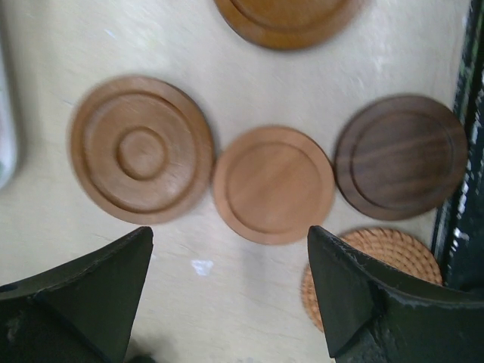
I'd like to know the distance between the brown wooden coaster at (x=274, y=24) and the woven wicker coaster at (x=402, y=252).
I get 18.6 centimeters.

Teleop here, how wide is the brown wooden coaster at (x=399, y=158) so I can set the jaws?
8.9 centimeters wide.

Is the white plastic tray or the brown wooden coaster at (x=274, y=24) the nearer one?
The brown wooden coaster, by the look of it.

